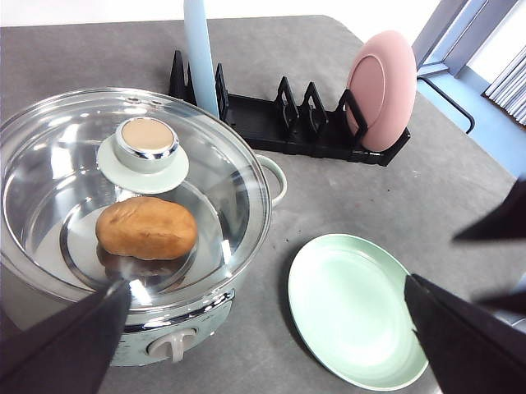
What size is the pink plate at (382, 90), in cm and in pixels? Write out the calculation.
Actual span ≈ 19.2 cm
Edge pixels: (381, 32), (381, 150)
Span in the image = 150 - 32 = 118 px
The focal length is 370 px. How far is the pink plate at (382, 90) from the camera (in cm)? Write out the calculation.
Depth = focal length · actual span / span in the image = 370 · 19.2 / 118 = 60.2 cm
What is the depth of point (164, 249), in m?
0.364
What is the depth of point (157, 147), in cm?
28.7
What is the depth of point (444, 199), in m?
0.717
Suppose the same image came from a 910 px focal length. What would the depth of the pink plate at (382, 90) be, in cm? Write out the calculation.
Depth = focal length · actual span / span in the image = 910 · 19.2 / 118 = 148.1 cm
